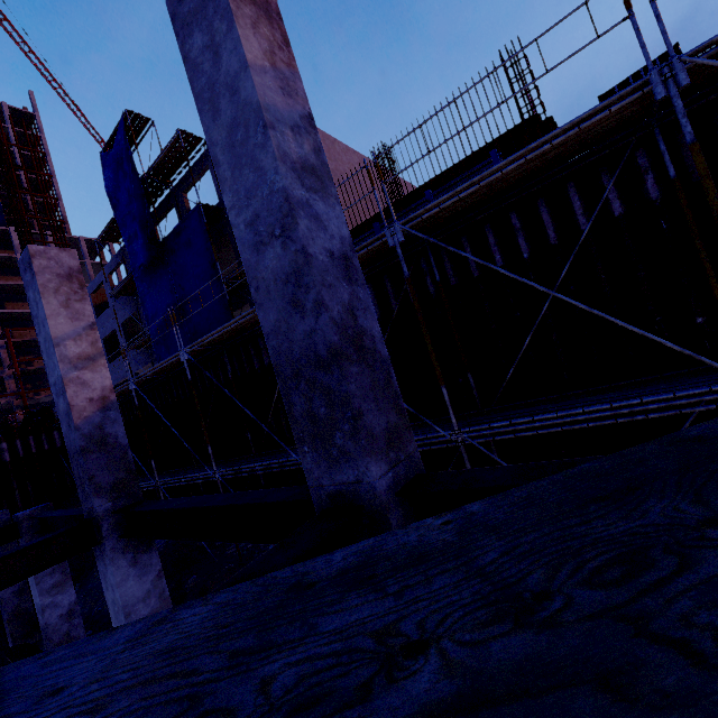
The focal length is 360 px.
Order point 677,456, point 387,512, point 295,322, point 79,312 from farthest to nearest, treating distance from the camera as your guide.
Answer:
point 79,312 > point 295,322 > point 387,512 > point 677,456

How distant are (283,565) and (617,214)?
284 inches

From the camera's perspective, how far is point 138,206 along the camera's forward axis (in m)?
20.0

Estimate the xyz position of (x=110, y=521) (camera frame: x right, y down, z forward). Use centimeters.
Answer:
(-360, 235, 521)

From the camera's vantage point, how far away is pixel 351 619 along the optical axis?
1.20 m

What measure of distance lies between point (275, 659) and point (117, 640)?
0.91m

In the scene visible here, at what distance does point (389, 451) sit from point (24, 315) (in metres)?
66.8

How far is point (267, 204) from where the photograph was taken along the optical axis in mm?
2451

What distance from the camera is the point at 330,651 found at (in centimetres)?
109

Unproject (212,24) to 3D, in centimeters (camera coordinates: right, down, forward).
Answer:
(-103, -236, 253)

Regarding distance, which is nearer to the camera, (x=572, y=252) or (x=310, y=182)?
(x=310, y=182)

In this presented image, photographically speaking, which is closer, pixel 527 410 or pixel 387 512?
pixel 387 512

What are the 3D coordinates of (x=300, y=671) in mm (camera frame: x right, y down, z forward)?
(-171, 908, 1043)

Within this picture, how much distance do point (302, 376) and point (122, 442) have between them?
4.68m

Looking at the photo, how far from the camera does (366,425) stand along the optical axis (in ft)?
7.58

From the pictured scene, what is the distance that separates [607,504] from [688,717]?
86cm

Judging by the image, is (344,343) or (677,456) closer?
(677,456)

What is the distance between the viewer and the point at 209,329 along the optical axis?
18484 mm

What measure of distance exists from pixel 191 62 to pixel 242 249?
4.88 feet

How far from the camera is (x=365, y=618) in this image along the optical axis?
1185 millimetres

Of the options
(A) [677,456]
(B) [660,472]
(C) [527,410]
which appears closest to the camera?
(B) [660,472]

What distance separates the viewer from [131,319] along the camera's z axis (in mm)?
29125

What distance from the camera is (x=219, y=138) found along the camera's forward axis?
2641 mm
